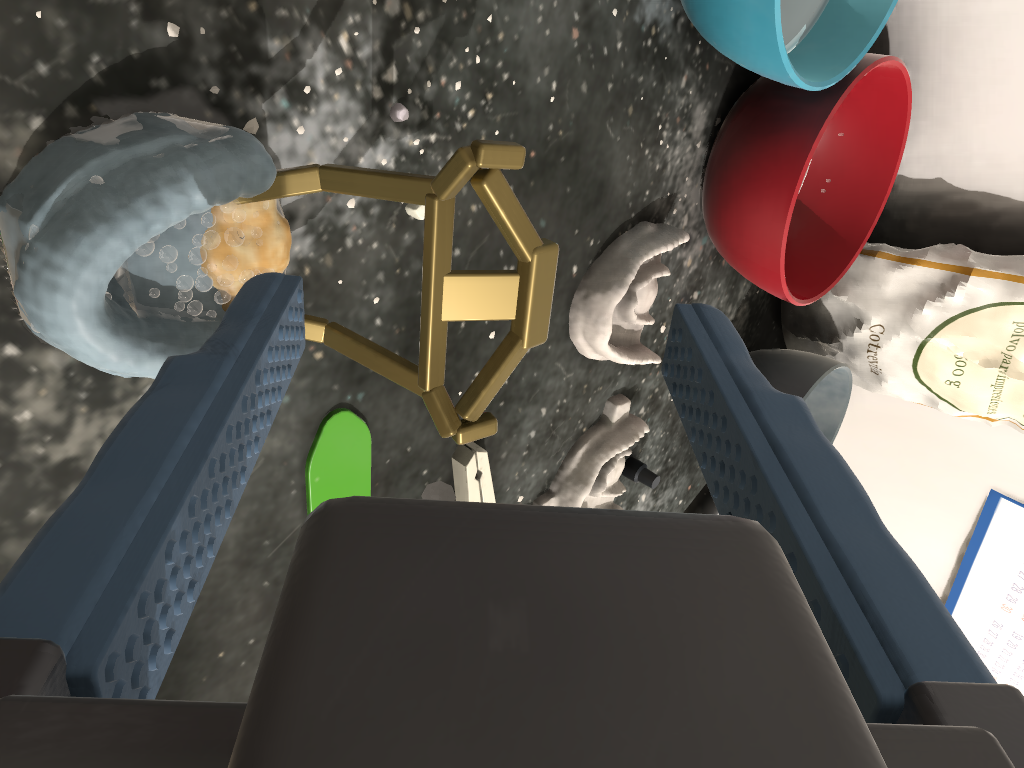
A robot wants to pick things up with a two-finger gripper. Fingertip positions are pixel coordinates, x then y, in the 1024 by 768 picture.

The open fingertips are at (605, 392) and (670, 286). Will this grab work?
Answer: Yes

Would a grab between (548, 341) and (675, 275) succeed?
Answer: No

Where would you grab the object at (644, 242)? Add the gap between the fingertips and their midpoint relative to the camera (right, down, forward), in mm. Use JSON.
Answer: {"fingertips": [[597, 372], [645, 211]], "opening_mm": 74, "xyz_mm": [47, -39, 339]}

